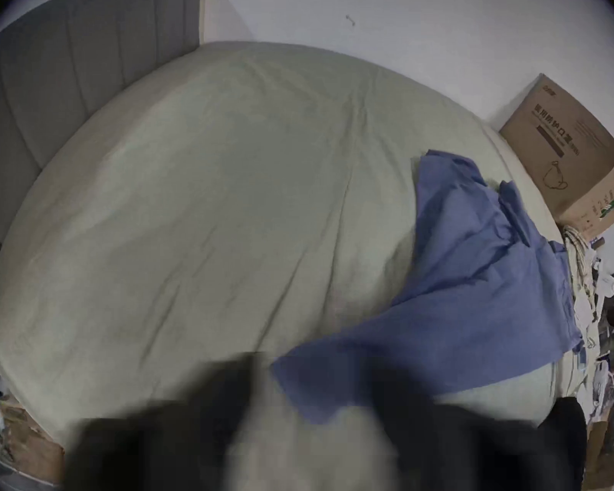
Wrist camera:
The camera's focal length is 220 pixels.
Measure the point at <468, 97> to the point at <269, 356>, straight line.
A. 220.1 cm
B. 69.2 cm
C. 123.5 cm
-> C.
Determine whether the point at <140, 258> is positioned at a distance of less than 7 cm from the camera.
A. Yes
B. No
-> B.
Tell me which of the point at <384, 76> and the point at <269, 356> sits nearer to the lens.
A. the point at <269, 356>
B. the point at <384, 76>
-> A.
distance from camera to the point at <468, 97>?
A. 16.7 cm
B. 33.7 cm
C. 67.9 cm
D. 8.3 cm
-> C.
I'd like the distance from the camera to the point at <352, 116>.
A. 10.1 cm
B. 32.7 cm
C. 18.2 cm
D. 5.6 cm
-> B.
Depth check: which is nearer the camera, the point at <337, 185> or the point at <265, 304>?
A. the point at <337, 185>
B. the point at <265, 304>
-> B.
Measure the point at <265, 304> to the point at <140, 258>, straight line.
A. 18.9 cm
B. 30.1 cm
C. 11.9 cm
-> C.
how far apart the point at <337, 185> and the point at <384, 76>
A. 100.8 cm
B. 64.1 cm
C. 40.8 cm
-> B.
